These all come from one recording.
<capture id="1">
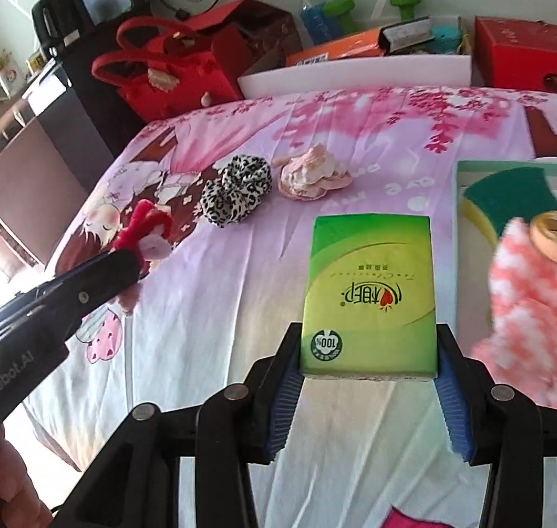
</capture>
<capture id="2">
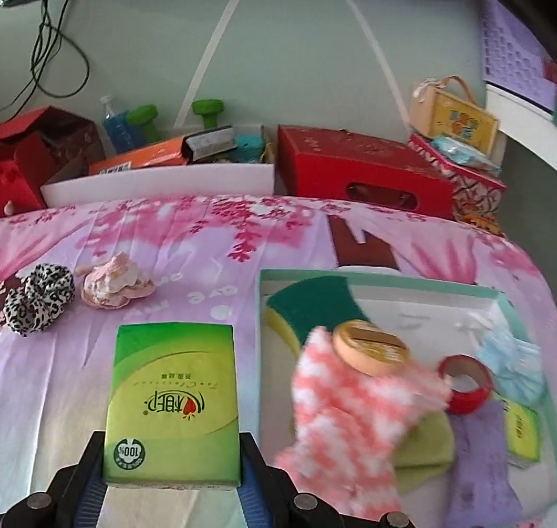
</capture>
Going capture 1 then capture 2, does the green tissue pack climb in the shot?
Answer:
no
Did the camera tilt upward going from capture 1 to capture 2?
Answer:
yes
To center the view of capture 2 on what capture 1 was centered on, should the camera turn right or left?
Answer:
left
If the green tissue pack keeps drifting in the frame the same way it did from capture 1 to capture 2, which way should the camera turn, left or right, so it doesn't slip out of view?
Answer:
left
